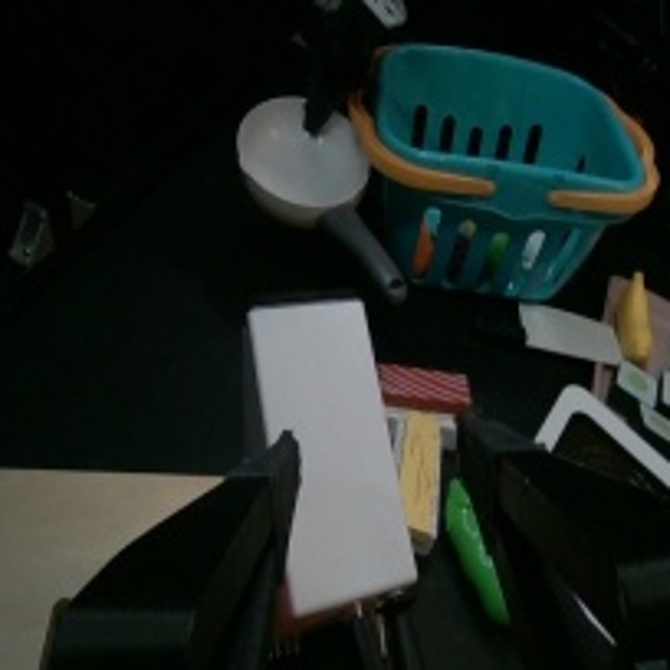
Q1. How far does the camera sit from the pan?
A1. 0.487 m

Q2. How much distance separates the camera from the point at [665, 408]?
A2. 0.443 m

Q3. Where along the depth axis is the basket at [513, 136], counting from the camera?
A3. 0.555 m

